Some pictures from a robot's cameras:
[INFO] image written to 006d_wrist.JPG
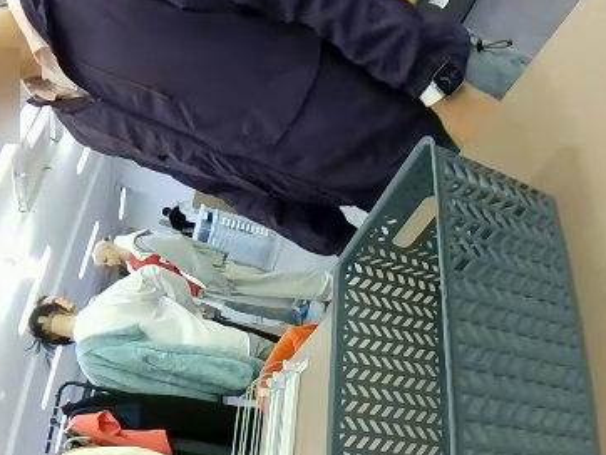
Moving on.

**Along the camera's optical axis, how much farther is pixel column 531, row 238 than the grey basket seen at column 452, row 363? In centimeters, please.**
8.8 centimetres

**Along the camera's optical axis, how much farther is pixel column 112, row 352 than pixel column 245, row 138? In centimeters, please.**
103.4 centimetres

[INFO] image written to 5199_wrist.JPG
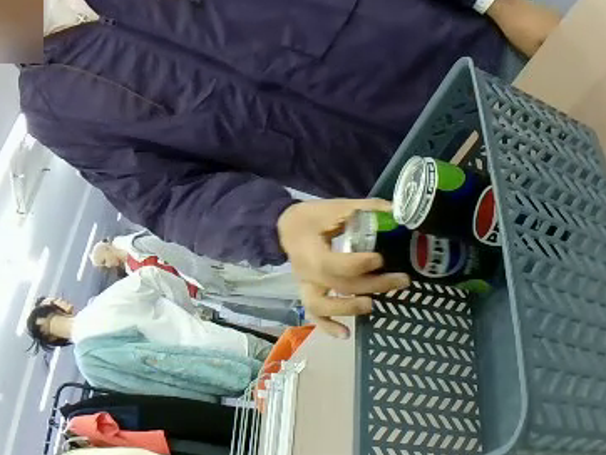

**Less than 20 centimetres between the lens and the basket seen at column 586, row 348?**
no

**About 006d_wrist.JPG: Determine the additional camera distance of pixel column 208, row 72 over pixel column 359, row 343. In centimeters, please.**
13.8 centimetres

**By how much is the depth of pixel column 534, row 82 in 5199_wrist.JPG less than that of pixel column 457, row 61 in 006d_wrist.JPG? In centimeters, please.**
9.0 centimetres

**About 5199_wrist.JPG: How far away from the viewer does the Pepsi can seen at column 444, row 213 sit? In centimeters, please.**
52.1 centimetres

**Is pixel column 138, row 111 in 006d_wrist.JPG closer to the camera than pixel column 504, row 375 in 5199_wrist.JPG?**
no

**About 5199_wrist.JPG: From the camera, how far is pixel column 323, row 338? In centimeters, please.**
109.4 centimetres

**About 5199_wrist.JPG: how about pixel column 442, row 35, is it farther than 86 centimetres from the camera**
no

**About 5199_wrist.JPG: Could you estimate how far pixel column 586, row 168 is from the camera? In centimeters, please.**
41.5 centimetres

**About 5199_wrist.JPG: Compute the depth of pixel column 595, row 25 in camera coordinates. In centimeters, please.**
49.0 centimetres

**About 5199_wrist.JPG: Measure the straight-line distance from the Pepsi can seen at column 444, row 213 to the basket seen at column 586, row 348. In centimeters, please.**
22.6 centimetres

